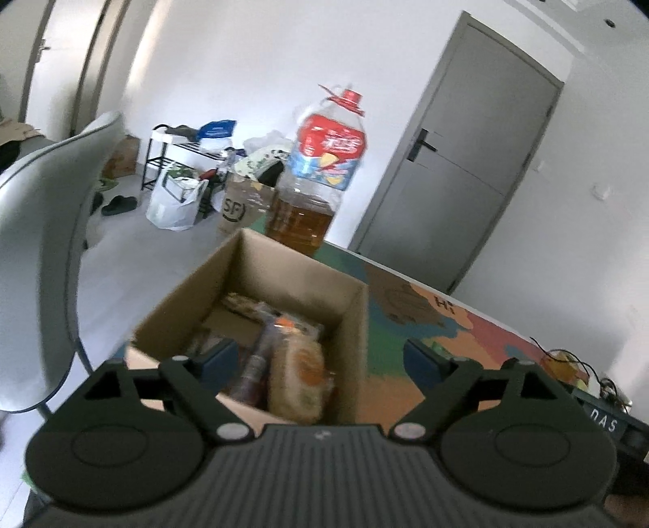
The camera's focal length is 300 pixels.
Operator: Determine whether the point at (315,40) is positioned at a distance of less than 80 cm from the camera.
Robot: no
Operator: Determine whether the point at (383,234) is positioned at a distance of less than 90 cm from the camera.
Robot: no
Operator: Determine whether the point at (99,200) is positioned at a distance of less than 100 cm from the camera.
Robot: no
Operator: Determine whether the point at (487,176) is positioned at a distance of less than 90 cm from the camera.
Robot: no
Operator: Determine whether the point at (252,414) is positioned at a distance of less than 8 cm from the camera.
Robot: no
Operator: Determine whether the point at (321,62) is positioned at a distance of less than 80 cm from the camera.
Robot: no
